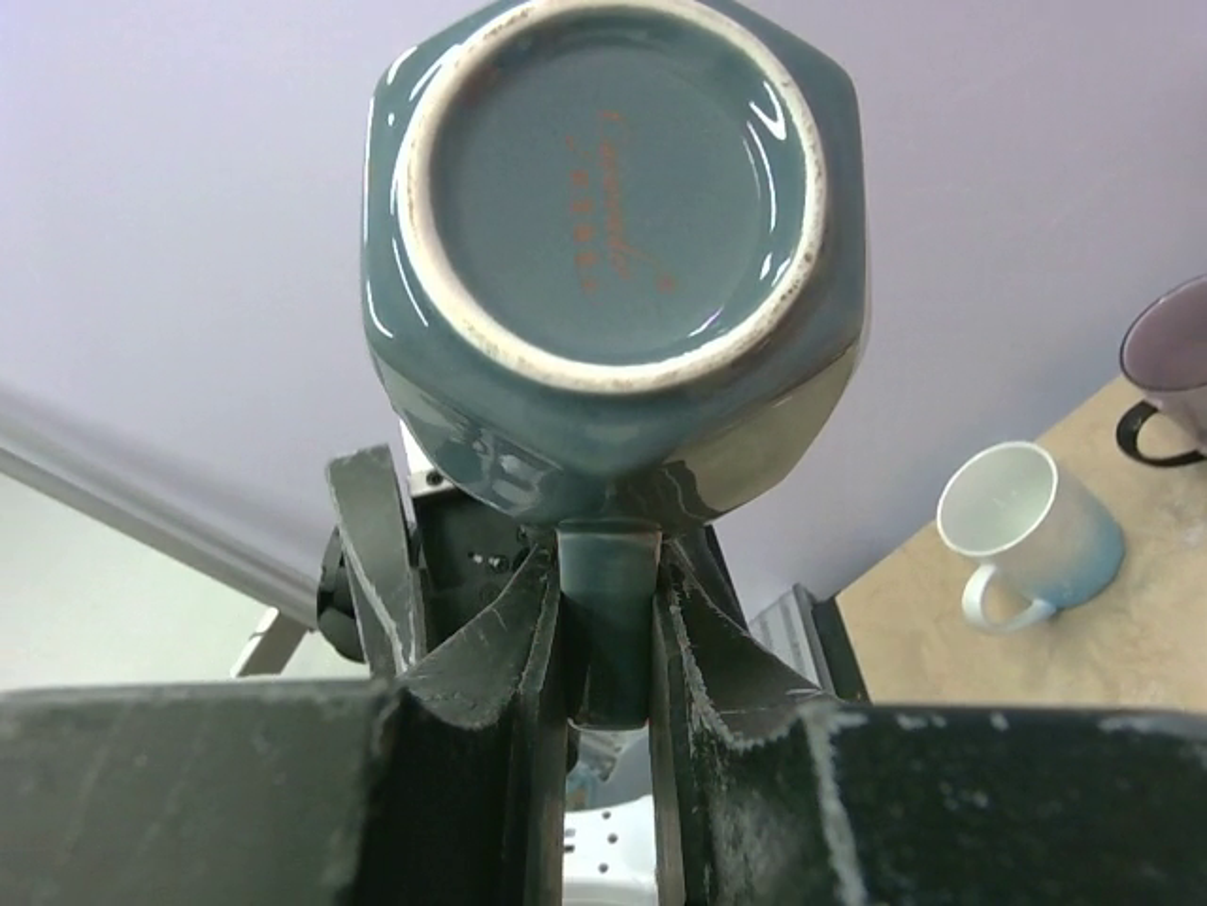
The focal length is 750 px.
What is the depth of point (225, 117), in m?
0.528
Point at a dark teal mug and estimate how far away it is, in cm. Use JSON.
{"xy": [613, 259], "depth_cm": 7.8}
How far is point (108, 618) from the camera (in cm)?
200.2
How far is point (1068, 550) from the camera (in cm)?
46.7
